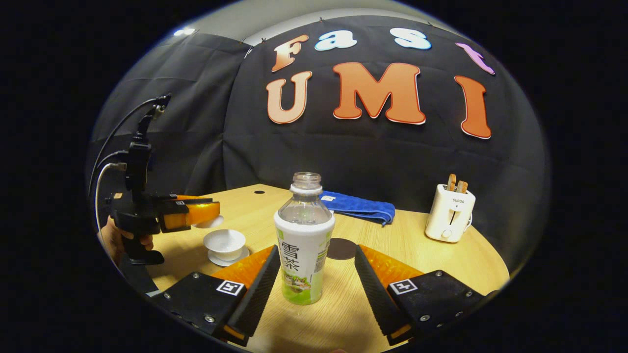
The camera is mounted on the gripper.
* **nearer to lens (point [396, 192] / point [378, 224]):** point [378, 224]
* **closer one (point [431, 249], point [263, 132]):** point [431, 249]
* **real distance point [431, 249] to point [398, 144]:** 0.40m
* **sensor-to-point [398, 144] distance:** 0.48m
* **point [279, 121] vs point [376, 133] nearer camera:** point [376, 133]
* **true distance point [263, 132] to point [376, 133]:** 0.54m
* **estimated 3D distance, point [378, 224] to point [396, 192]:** 0.18m
